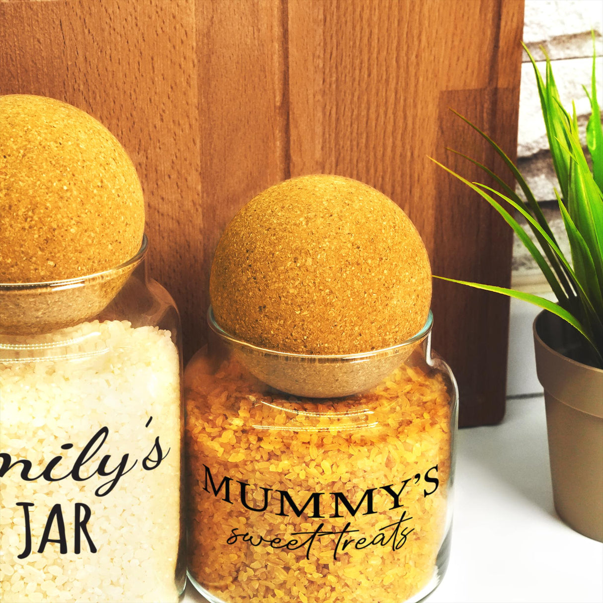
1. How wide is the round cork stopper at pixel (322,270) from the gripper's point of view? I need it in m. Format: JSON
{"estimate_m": 0.084}
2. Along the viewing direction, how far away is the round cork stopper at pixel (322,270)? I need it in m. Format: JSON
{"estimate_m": 0.397}
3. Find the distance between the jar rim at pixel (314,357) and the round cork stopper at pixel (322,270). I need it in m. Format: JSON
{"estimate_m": 0.034}
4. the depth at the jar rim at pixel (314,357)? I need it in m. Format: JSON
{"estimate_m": 0.404}
